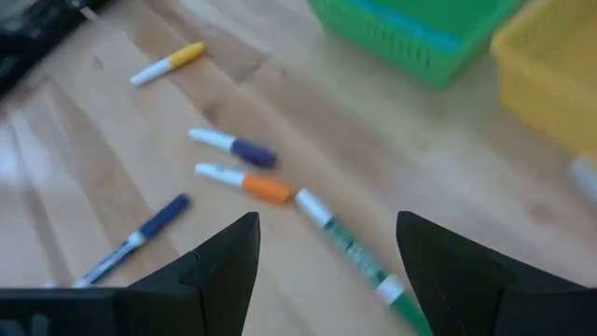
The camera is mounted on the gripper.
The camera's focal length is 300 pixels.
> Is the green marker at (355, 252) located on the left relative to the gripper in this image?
No
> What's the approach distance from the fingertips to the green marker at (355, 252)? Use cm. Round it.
Around 6cm
